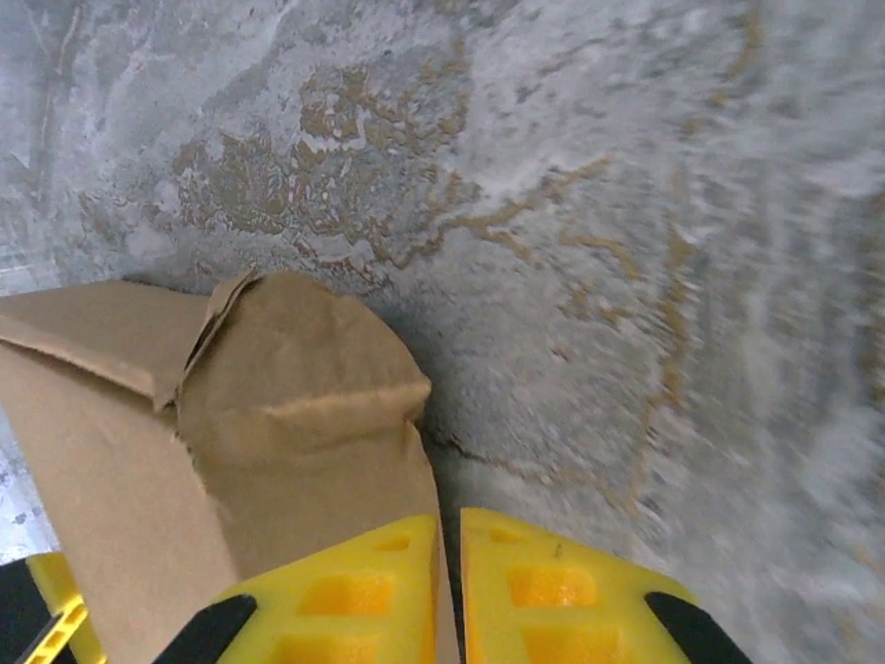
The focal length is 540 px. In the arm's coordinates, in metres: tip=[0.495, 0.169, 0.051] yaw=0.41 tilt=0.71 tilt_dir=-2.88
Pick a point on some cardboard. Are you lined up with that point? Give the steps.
Cardboard: pixel (213, 439)
Where the gripper would land if it went straight down: (542, 458)
Gap right in the picture: about -0.042 m
Gap up in the picture: about 0.013 m
Picture right, in the arm's axes = (cos(yaw), sin(yaw)) = (cos(0.41), sin(0.41)) = (0.917, 0.399)
Picture up, in the arm's axes = (-sin(yaw), cos(yaw)) = (-0.399, 0.917)
Move = gap right * picture right + gap up * picture up = -0.042 * (0.917, 0.399) + 0.013 * (-0.399, 0.917) = (-0.044, -0.005) m
New position = tip + move = (0.495, 0.169) + (-0.044, -0.005) = (0.451, 0.164) m
Length of the move = sqrt((-0.044)^2 + (-0.005)^2) = 0.044 m
Lined up (within 0.02 m)? 0.044 >= 0.02, so no
